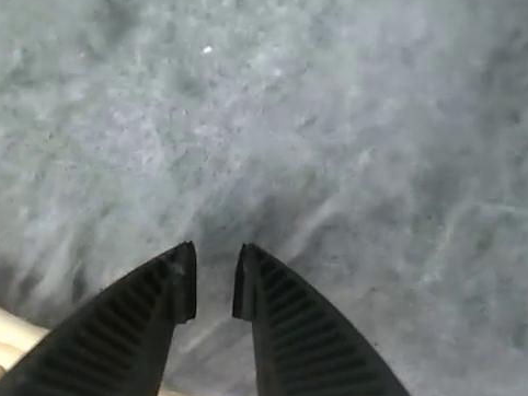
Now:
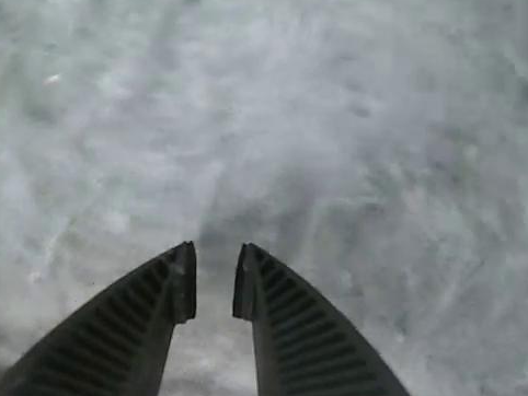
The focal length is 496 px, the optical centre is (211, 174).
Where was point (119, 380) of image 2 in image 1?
on the gripper
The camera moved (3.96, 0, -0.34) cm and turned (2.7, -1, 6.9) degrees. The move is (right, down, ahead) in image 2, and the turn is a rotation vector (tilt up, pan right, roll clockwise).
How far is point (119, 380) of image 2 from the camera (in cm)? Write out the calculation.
Match in image 1: it moves with the camera, so can't triangulate
Estimated depth ≈ 8.6 cm
